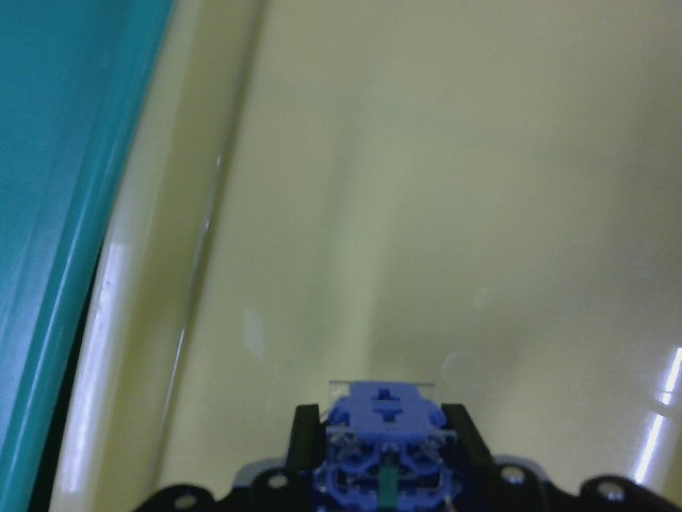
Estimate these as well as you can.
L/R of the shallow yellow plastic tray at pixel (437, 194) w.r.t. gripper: right
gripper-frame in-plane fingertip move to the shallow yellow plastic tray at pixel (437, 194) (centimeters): right: 2.4, then up: 7.7
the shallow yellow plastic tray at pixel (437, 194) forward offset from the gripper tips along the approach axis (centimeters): 3.7
